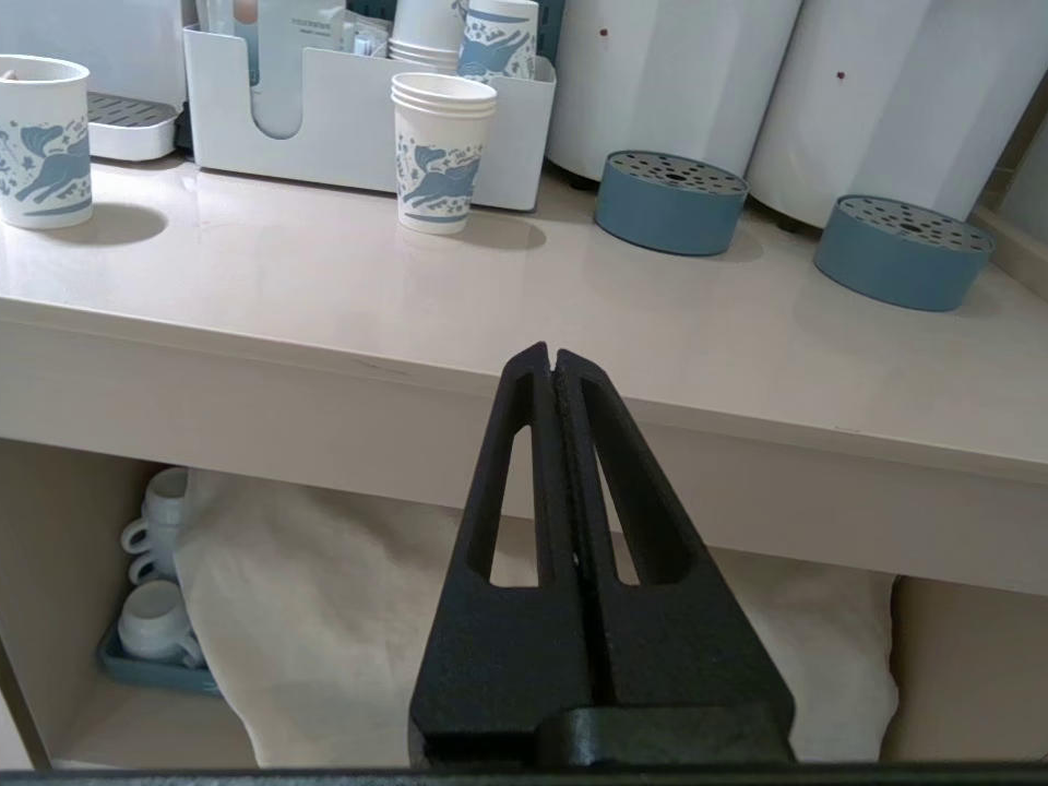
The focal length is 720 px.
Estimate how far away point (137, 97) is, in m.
0.627
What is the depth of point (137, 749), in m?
0.684
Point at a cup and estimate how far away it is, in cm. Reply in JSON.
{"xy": [22, 94], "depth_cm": 39.5}
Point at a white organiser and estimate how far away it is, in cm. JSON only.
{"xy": [337, 154], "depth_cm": 56.5}
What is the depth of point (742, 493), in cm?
41.1
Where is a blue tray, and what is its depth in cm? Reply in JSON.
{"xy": [133, 673], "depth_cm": 71.7}
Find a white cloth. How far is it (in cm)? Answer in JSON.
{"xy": [312, 566], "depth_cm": 67.7}
